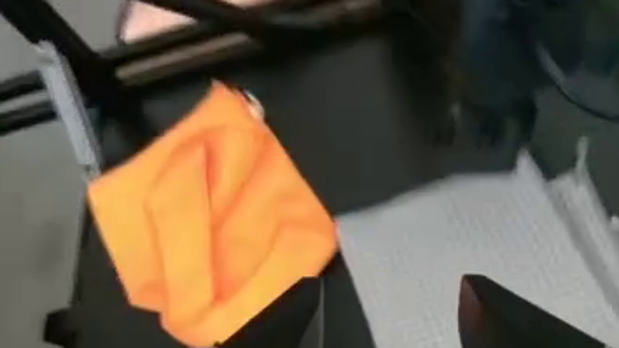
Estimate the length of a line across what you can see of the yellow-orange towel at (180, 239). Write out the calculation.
Actual span ~ 18.9 cm
Edge pixels: (121, 282), (290, 161)
Span in the image = sqrt((290 - 121)**2 + (282 - 161)**2) = 208 px
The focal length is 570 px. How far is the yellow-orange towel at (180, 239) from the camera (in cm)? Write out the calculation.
Depth = focal length * actual span / span in the image = 570 * 18.9 / 208 = 51.8 cm
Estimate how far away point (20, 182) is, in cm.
187.2
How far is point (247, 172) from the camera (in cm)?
53.7
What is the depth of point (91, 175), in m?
0.604
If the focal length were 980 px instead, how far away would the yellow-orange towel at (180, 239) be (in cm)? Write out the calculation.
Depth = focal length * actual span / span in the image = 980 * 18.9 / 208 = 89.0 cm
